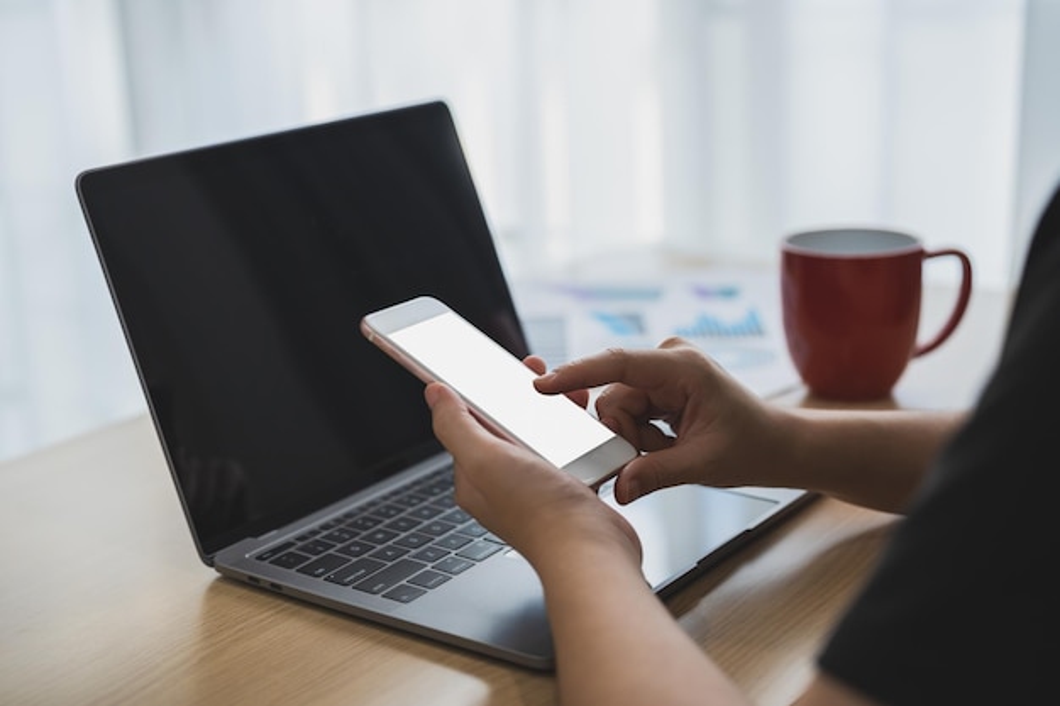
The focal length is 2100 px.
**Compute the norm of the vector from the spot at (376, 156) to the laptop keyboard located at (391, 542). [inches]**
about 9 inches

**What's the 3D distance the smartphone located at (496, 388) to the red ceramic mug located at (859, 308) in inches?**
about 12 inches

**Quick one: depth of the red ceramic mug in inches?**
about 47 inches

